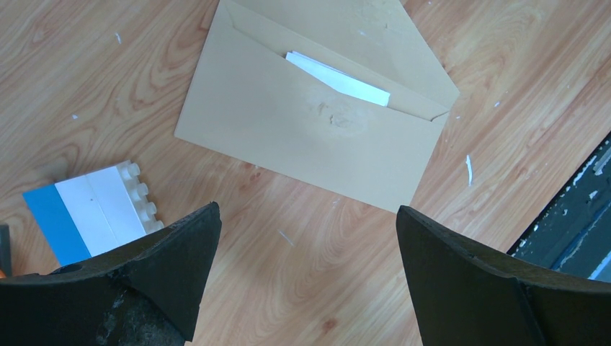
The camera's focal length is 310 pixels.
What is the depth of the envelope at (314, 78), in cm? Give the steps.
Real size ≈ 22.1 cm
Edges: (206, 41), (444, 123)
Size in pixels = √((444 - 206)² + (123 - 41)²) = 252 px
Depth = focal length × real size / size in pixels = 310 × 22.1 / 252 = 27.2 cm
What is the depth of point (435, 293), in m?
0.104
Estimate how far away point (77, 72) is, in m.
0.217
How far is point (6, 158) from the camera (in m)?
0.216
